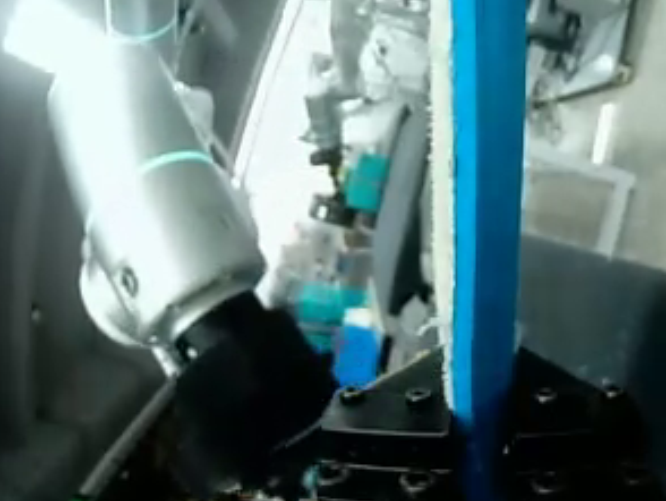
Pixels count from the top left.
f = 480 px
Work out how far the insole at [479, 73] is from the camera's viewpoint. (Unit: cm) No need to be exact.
Looking through the camera, the insole at [479, 73] is about 6 centimetres away.
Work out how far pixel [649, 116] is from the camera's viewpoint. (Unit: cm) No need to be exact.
Looking through the camera, pixel [649, 116] is about 130 centimetres away.
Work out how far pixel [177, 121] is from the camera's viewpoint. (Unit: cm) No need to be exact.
Looking through the camera, pixel [177, 121] is about 28 centimetres away.
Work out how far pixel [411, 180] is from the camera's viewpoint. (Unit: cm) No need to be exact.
Looking through the camera, pixel [411, 180] is about 152 centimetres away.
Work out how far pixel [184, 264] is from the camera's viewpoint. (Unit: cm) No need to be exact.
Looking through the camera, pixel [184, 264] is about 24 centimetres away.
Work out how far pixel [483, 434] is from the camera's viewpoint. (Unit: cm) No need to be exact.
Looking through the camera, pixel [483, 434] is about 8 centimetres away.
